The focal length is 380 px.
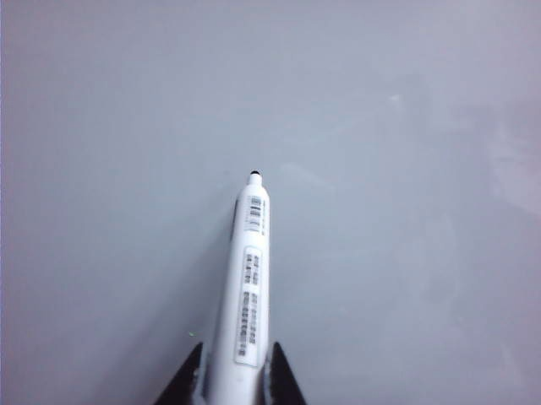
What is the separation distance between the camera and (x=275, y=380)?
0.271ft
